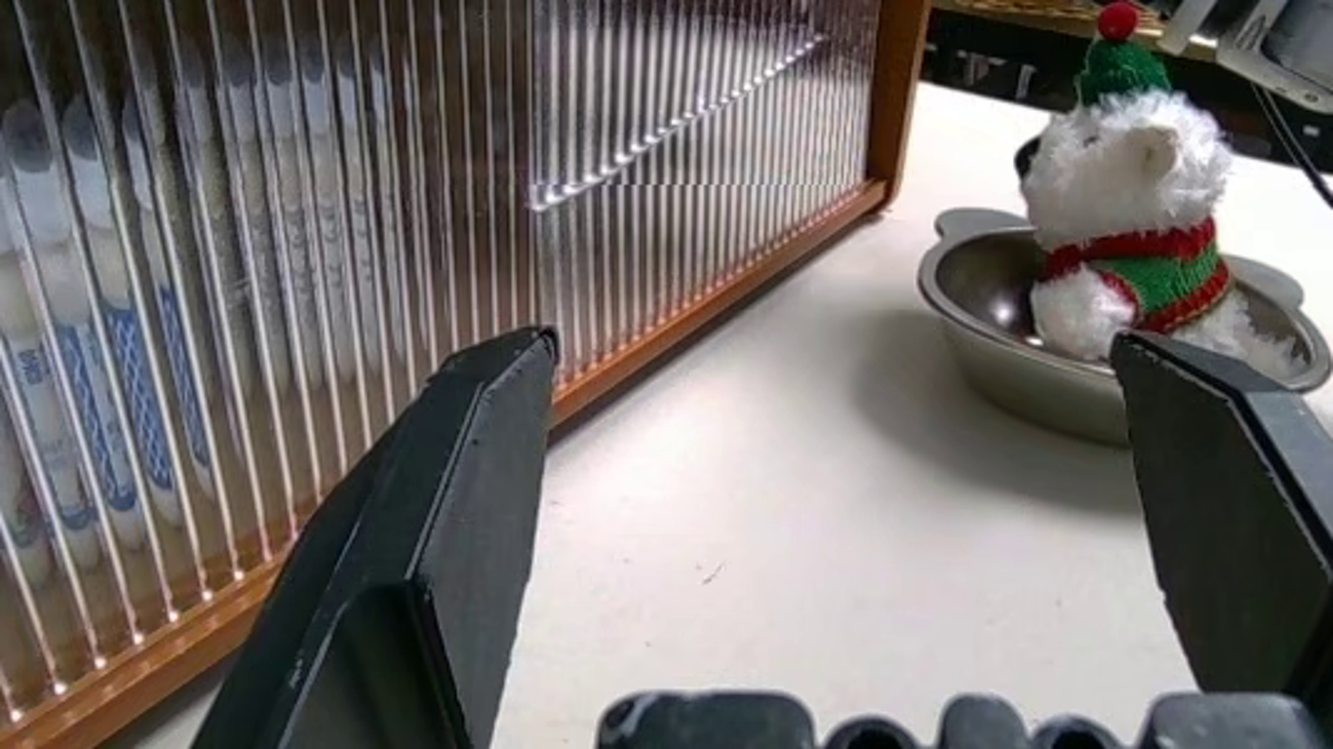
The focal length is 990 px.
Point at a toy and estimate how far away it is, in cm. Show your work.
Position in the image: (1127, 173)
Edge pixels: (1042, 241), (1225, 181)
Apparent span = sqrt((1225 - 1042)**2 + (241 - 181)**2) = 193 px
Real span ~ 6.4 cm
Depth = focal length * real span / apparent span = 990 * 6.4 / 193 = 32.8 cm
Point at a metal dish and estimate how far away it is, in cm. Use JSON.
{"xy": [977, 278], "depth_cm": 38.7}
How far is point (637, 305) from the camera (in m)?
0.343
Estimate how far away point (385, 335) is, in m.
0.244
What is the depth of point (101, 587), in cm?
20.1
